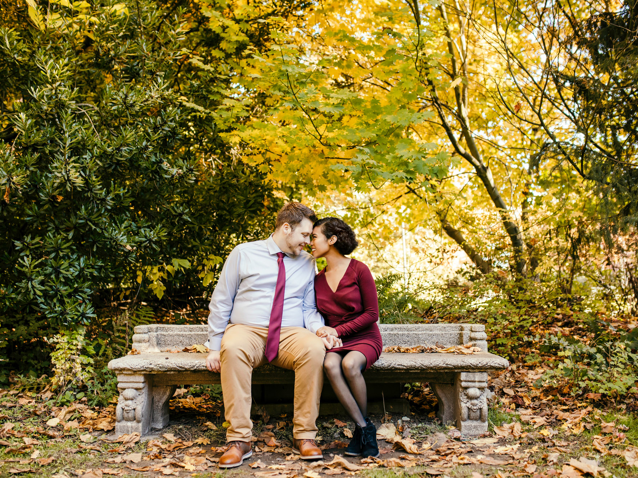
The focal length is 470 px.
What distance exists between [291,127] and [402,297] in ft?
7.73

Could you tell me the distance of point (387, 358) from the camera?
3474 millimetres

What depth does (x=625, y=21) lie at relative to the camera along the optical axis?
446cm

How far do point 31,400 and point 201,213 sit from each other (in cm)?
231

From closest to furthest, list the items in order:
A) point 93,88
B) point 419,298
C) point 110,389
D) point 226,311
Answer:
point 226,311 < point 110,389 < point 93,88 < point 419,298

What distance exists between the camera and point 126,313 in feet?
16.2

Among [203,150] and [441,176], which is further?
[203,150]

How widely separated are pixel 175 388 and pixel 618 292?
5935mm

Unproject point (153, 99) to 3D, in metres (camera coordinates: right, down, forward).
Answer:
(-1.58, -1.34, 4.49)

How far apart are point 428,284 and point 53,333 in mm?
4439

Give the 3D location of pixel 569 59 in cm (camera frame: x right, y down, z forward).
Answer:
(268, -192, 503)

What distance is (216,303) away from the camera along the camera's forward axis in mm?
3362

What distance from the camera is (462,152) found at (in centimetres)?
686

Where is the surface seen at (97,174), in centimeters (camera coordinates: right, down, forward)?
(-196, -57, 415)

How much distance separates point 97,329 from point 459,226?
5.11 meters

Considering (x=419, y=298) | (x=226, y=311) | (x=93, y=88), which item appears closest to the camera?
(x=226, y=311)

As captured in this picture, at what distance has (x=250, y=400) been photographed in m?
3.05

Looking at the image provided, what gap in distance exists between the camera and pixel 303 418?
121 inches

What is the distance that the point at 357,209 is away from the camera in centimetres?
630

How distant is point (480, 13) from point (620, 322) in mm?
4755

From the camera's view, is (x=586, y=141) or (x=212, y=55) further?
(x=212, y=55)

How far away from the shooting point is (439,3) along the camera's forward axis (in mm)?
5151

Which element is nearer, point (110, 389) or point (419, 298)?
point (110, 389)
